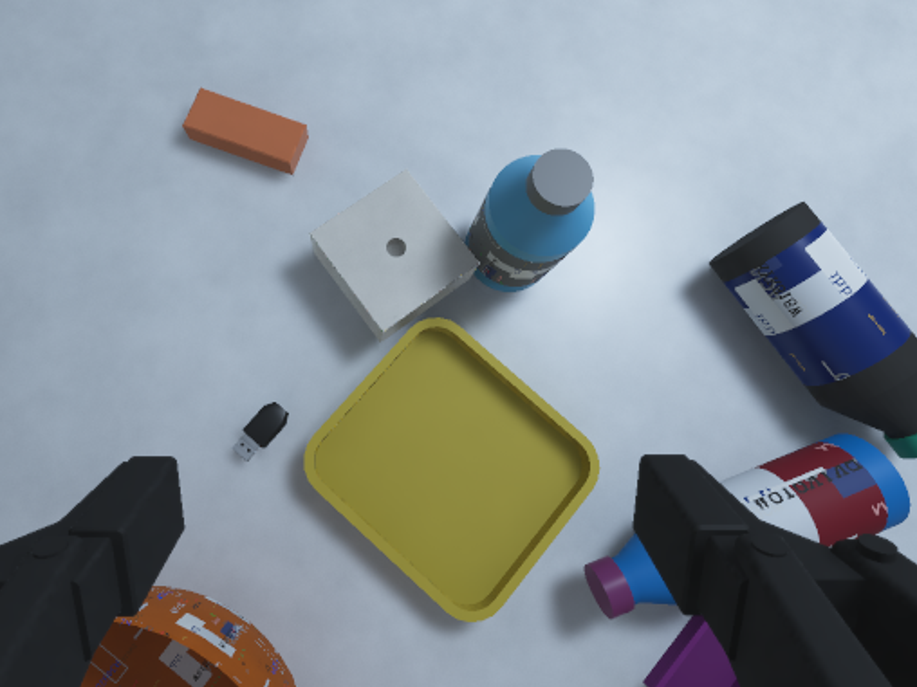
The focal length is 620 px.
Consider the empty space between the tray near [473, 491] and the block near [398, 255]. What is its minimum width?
approx. 0.5 centimeters
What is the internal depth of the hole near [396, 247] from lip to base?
approx. 1.0 centimeters
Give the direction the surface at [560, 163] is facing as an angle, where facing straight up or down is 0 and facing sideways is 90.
approx. 0°
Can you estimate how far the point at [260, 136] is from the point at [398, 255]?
approx. 12.0 centimeters
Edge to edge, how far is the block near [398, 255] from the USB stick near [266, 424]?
approx. 7.2 centimeters
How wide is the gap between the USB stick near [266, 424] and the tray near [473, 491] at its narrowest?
approx. 1.8 centimeters
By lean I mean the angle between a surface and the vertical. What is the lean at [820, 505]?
approx. 79°
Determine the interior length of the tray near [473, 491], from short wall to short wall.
approx. 13.3 centimeters
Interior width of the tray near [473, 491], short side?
approx. 11.8 centimeters
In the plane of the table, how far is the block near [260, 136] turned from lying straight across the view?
approx. 18°
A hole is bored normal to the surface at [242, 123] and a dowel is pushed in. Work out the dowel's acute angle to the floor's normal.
approx. 0°
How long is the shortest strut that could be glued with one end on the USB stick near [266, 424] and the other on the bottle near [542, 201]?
approx. 14.8 centimeters
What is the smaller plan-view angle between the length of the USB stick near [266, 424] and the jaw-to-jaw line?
approx. 49°
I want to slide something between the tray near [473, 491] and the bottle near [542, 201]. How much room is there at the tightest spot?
approx. 3.8 centimeters
